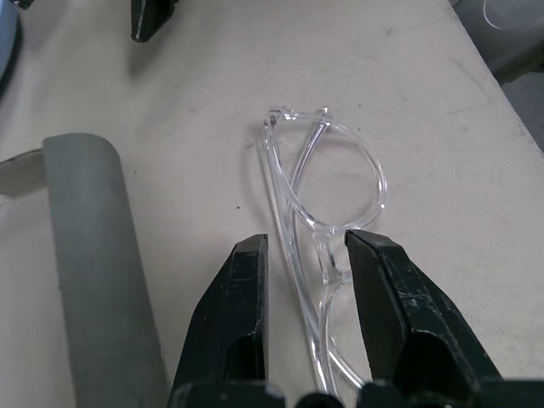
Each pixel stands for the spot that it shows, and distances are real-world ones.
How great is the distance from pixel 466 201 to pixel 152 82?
0.508ft

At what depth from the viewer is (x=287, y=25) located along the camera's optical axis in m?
0.170

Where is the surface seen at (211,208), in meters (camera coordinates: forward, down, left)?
(0.143, 0.001, 0.026)

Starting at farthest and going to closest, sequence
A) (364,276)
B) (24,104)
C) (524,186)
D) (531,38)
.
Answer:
(531,38) > (24,104) > (524,186) > (364,276)

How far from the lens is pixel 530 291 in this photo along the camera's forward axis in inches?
4.63

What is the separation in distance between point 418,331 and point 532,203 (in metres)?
0.098

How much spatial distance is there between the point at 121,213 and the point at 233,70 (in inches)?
3.43

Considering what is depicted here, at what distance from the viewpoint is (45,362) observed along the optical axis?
0.133 metres

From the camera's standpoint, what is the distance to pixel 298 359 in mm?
121

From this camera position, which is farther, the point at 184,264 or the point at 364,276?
the point at 184,264

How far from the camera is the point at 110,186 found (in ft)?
0.446

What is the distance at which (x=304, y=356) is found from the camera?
122 millimetres

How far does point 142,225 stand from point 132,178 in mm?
24

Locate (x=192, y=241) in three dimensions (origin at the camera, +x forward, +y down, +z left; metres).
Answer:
(0.139, 0.015, 0.033)

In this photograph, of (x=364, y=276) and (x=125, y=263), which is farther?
(x=125, y=263)

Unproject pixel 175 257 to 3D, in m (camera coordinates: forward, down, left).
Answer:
(0.139, 0.021, 0.040)

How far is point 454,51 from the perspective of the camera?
147mm

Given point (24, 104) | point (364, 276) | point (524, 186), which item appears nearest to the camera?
point (364, 276)

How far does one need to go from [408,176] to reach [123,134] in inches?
5.23

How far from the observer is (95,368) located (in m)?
0.104

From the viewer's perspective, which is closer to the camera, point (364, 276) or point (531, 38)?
point (364, 276)

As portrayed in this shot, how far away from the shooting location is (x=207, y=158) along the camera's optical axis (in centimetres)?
15.3
